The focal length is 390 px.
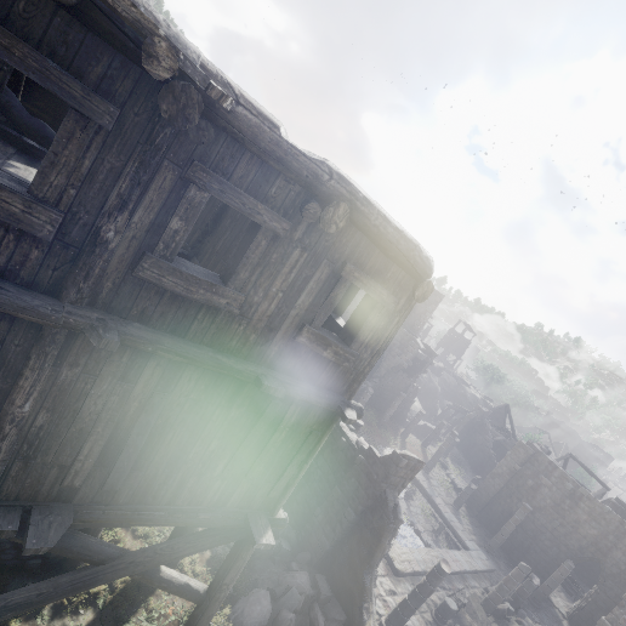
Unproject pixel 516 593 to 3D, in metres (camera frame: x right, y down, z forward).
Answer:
(10.60, 14.65, 18.56)

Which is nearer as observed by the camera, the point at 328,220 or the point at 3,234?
the point at 3,234

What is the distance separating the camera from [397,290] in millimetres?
6468

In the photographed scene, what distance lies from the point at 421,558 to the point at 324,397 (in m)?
16.0

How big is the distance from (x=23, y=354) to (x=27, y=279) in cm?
86

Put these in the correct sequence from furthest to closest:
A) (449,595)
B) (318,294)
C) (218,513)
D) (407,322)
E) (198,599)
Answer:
(407,322) → (449,595) → (198,599) → (218,513) → (318,294)

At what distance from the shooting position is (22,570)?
8.00 meters

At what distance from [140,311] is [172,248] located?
88cm

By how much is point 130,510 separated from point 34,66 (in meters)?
5.56

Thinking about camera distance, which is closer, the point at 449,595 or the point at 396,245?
the point at 396,245

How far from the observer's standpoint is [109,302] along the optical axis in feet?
15.3

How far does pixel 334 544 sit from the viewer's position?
12415 mm

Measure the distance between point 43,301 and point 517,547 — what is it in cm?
3104

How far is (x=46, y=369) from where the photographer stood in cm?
458

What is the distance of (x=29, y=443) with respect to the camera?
4.83 m

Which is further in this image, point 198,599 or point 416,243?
point 198,599

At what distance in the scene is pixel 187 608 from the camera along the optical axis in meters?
9.36

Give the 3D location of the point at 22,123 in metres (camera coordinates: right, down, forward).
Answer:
(-7.36, -4.79, 10.83)

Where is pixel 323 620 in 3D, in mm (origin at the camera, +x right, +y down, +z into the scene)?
(307, 8869, 10589)

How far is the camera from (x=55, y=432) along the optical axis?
4918mm

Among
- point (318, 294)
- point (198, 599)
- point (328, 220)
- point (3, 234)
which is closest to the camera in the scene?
point (3, 234)

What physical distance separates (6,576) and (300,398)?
23.0ft

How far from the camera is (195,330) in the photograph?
5231 millimetres
